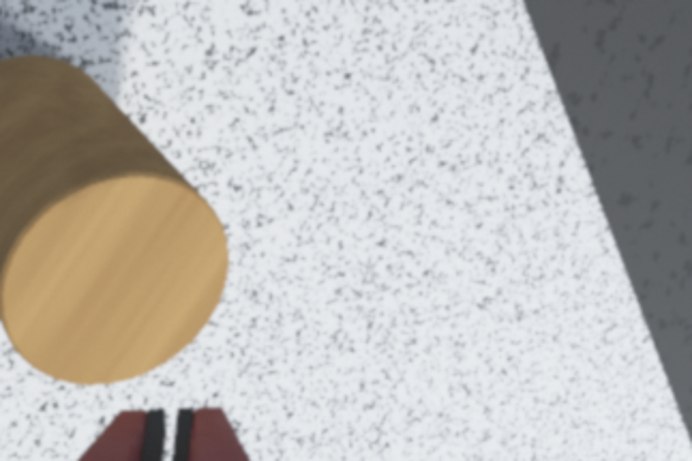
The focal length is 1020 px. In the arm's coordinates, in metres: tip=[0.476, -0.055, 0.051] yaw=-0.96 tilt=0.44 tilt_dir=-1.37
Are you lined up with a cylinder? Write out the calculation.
Cylinder: pixel (78, 224)
Where the gripper would land: (89, 283)
Offset right in the picture: about -0.001 m
Offset up in the picture: about 0.011 m
Picture right, in the arm's axes = (cos(yaw), sin(yaw)) = (cos(-0.96), sin(-0.96)) = (0.574, -0.819)
Picture up, in the arm's axes = (-sin(yaw), cos(yaw)) = (0.819, 0.574)
Move = offset right * picture right + offset up * picture up = -0.001 * (0.574, -0.819) + 0.011 * (0.819, 0.574) = (0.008, 0.007) m
New position = tip + move = (0.476, -0.055) + (0.008, 0.007) = (0.484, -0.048) m
Length of the move = sqrt(0.008^2 + 0.007^2) = 0.011 m
Lined up (within 0.02 m)? 0.011 < 0.02, so yes
